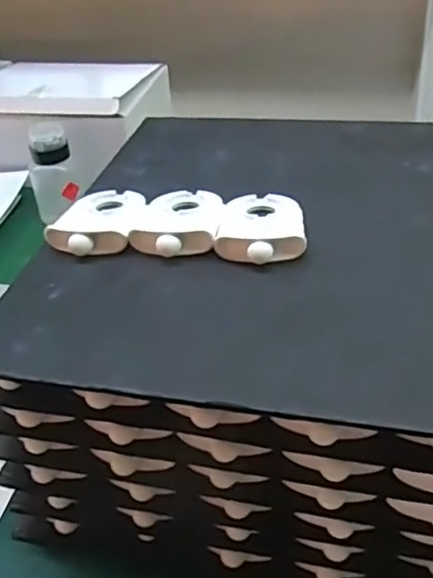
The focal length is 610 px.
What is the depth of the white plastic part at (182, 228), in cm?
43.4
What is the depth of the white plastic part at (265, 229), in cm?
42.0
